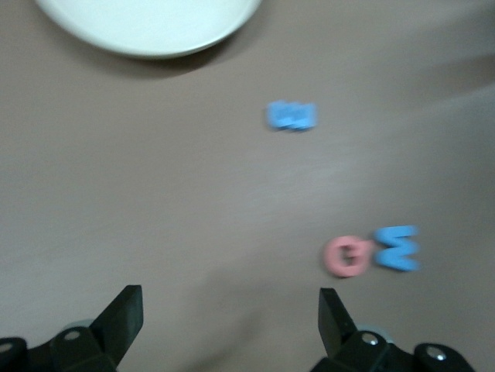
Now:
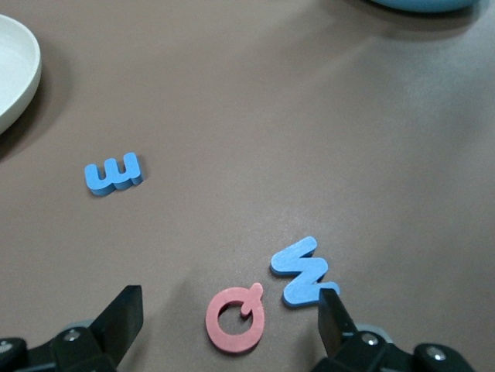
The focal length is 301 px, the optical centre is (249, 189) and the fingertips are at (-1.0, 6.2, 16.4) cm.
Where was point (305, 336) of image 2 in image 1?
[380, 285]
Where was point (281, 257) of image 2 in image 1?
[384, 232]
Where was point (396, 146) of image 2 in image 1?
out of view
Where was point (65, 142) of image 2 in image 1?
[253, 71]
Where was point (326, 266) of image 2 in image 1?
[417, 249]
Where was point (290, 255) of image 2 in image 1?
[392, 233]
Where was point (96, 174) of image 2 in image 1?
[277, 113]
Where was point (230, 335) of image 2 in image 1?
[338, 264]
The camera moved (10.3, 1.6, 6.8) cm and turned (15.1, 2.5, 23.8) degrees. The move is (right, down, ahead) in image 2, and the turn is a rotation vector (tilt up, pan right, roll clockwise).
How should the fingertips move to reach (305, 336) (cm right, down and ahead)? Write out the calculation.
Same point in image 1: (380, 285)
Lens distortion: small
With the camera's turn undone = (380, 285) rotated by (-15.1, -2.5, -23.8) degrees = (424, 310)
Disparity in x = 424 - 305 = 119 px
Pixels from centre = 424 - 249 = 175 px
Depth = (focal length · move right - pixels from centre · move ahead) / disparity = (301 · 10.3 - 175 · 6.8) / 119 = (3100.3 - 1190) / 119 = 1910.3 / 119 = 16.1 cm
Right of the camera = (x - centre x) · depth / focal length = (305 - 249) · 16.1 / 301 = 3.0 cm
Down from the camera = (y - centre y) · depth / focal length = (336 - 189) · 16.1 / 301 = 7.9 cm
From the fingertips = (right, down, depth) - fingertips = (3.0, 7.9, 16.1) - (-1.0, 6.2, 16.4) = (4.0, 1.7, -0.3) cm
If I closed now, would that point be between the fingertips? maybe
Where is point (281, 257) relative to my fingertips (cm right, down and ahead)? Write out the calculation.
Same point in image 1: (384, 232)
Lens distortion: small
With the camera's turn undone = (384, 232) rotated by (-15.1, -2.5, -23.8) degrees = (397, 254)
Disparity in x = 397 - 281 = 116 px
Pixels from centre = 397 - 249 = 148 px
Depth = (focal length · move right - pixels from centre · move ahead) / disparity = (301 · 10.3 - 148 · 6.8) / 116 = (3100.3 - 1006.4) / 116 = 2093.9 / 116 = 18.1 cm
Right of the camera = (x - centre x) · depth / focal length = (281 - 249) · 18.1 / 301 = 1.9 cm
Down from the camera = (y - centre y) · depth / focal length = (257 - 189) · 18.1 / 301 = 4.1 cm
From the fingertips = (right, down, depth) - fingertips = (1.9, 4.1, 18.1) - (-1.0, 6.2, 16.4) = (2.9, -2.1, 1.7) cm
If I closed now, would that point be between the fingertips? no
